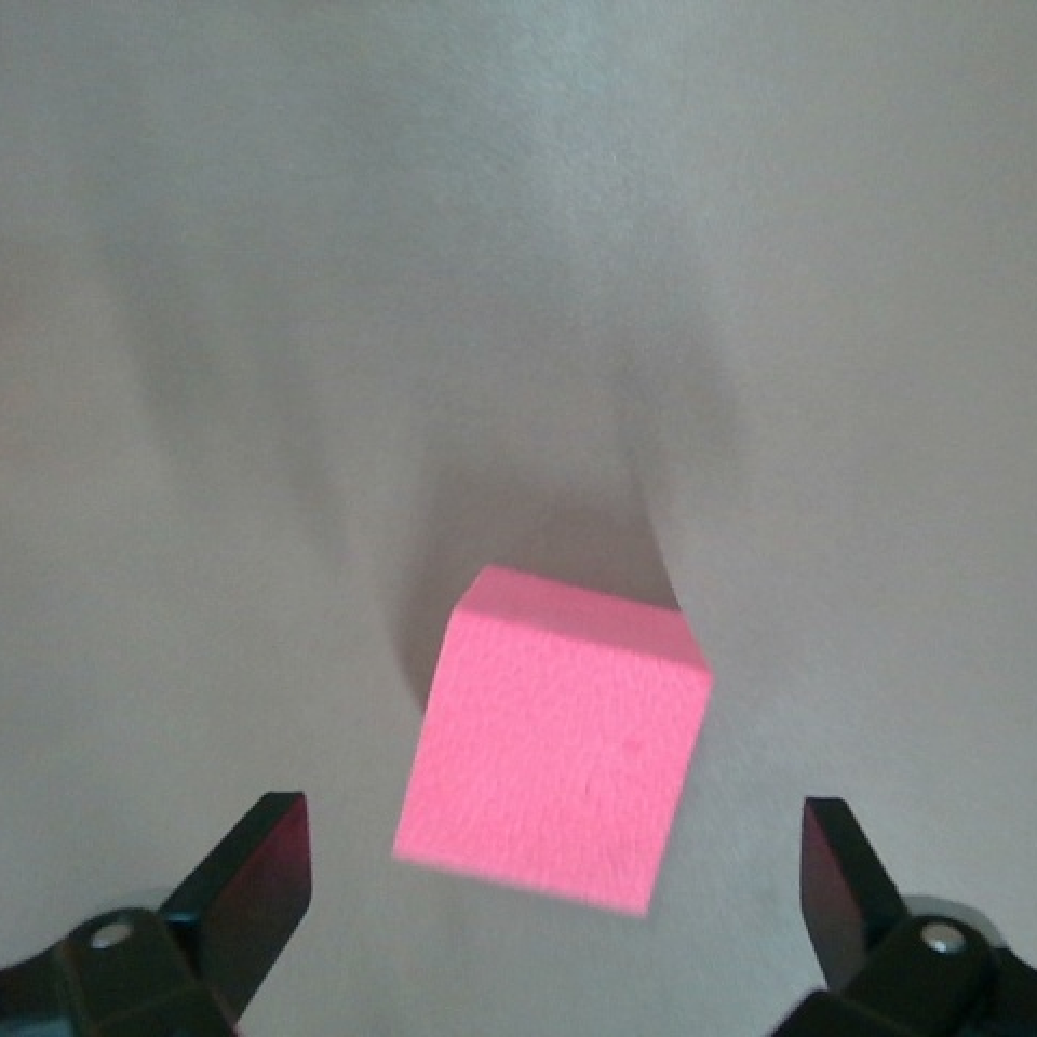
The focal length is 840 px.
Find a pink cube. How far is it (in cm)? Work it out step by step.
Pixel: (569, 690)
Edges: (428, 707), (684, 771)
Apparent size = sqrt((684 - 428)^2 + (771 - 707)^2) = 264 px
Real size: about 5.8 cm
Distance from the camera = focal length * real size / apparent size = 840 * 5.8 / 264 = 18.5 cm
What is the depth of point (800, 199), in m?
0.231
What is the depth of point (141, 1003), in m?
0.086
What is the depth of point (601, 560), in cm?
24.3
